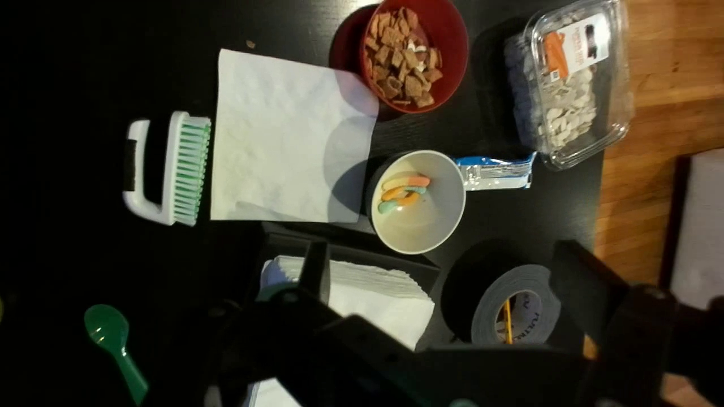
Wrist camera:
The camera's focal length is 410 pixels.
further back: the brush at (176, 169) or the flat napkin at (289, 141) = the flat napkin
depth reading for the point at (191, 220) = 39.1 centimetres
depth to the point at (560, 55) = 46.4 centimetres
depth reading for the gummies at (405, 183) = 48.1 centimetres
the point at (464, 240) depth from viewpoint = 55.6 centimetres
the point at (118, 367) camera depth = 42.5 centimetres
additional distance the point at (572, 217) beyond the point at (290, 167) = 17.4 centimetres
